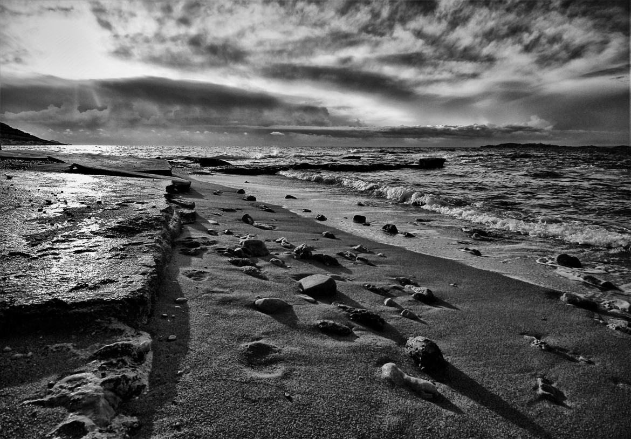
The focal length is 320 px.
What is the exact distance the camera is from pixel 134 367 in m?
1.54

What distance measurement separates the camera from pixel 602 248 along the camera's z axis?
209 inches

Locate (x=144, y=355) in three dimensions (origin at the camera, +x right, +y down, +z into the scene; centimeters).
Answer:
(-88, 70, 164)

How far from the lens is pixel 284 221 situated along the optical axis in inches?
242

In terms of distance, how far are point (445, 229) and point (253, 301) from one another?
5.16 metres

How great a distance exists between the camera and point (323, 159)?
3194 centimetres

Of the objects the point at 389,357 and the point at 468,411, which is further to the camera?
the point at 389,357

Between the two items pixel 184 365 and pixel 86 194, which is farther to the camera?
pixel 86 194

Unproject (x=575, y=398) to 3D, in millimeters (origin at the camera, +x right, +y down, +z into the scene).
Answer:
(1514, 1042, 1854)

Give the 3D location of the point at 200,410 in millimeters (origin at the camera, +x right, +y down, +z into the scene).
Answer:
(-507, 843, 1407)

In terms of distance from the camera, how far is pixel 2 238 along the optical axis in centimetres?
249

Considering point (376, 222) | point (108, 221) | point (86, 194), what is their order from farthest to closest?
1. point (376, 222)
2. point (86, 194)
3. point (108, 221)

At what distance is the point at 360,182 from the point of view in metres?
13.9

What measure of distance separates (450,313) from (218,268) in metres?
2.17

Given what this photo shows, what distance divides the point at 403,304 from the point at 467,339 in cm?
62

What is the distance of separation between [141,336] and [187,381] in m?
0.42

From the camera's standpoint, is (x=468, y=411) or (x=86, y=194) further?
(x=86, y=194)

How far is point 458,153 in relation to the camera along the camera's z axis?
56.5m

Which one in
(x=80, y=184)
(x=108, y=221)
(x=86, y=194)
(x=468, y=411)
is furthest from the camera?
(x=80, y=184)

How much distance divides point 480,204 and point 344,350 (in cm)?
825

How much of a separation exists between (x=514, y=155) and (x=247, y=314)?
49.1 meters

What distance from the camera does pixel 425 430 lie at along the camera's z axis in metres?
1.50

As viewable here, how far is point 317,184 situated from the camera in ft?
50.2
